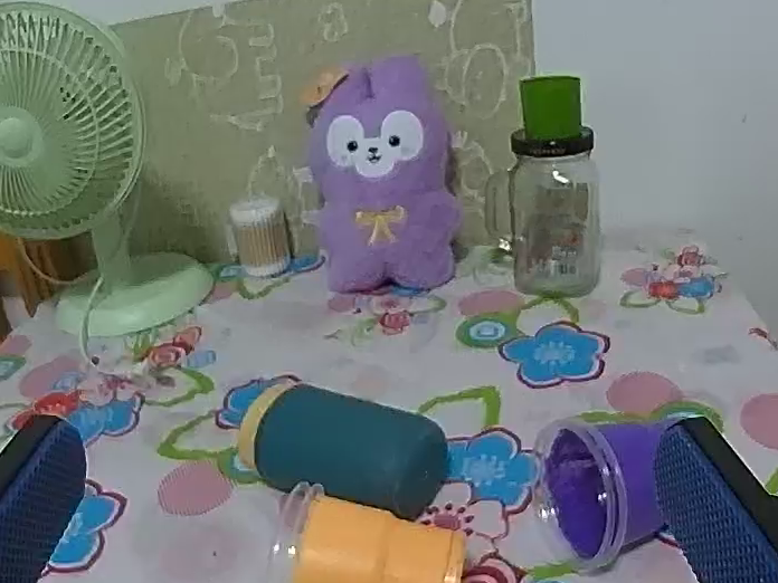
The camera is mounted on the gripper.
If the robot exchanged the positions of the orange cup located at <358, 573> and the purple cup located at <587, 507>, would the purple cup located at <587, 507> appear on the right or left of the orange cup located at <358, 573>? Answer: left
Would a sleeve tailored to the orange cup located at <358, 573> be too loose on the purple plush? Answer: no
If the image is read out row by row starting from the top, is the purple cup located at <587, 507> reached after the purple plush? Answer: yes
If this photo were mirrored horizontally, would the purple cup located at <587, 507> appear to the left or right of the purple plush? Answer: left
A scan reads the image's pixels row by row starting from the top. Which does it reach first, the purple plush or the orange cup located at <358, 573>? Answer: the purple plush
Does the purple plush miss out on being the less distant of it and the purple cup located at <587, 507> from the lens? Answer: yes
